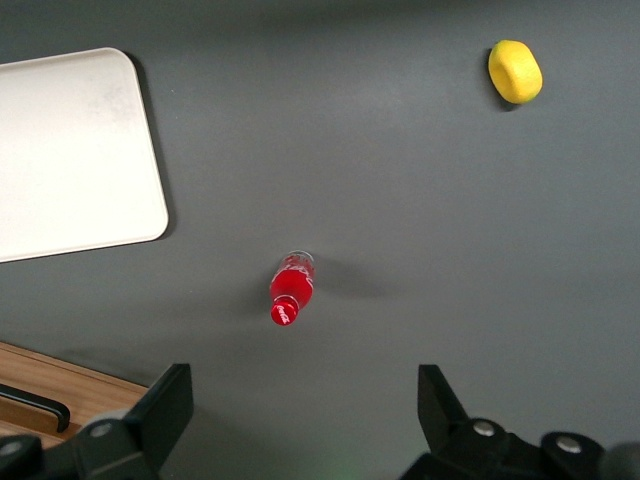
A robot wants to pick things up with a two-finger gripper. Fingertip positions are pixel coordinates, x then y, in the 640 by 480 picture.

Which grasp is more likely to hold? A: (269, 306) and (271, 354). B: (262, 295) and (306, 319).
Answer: B

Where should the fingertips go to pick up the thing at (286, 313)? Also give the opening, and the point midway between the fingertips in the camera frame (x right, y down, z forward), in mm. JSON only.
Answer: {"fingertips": [[256, 310], [316, 301]], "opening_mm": 71, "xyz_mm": [-45, 76, 450]}

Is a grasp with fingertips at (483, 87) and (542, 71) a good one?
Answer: Yes

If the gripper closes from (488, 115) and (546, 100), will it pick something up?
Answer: No

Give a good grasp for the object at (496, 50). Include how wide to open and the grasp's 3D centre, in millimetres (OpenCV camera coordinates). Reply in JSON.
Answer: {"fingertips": [[484, 90], [539, 64]], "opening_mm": 81, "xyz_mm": [256, -223, 522]}

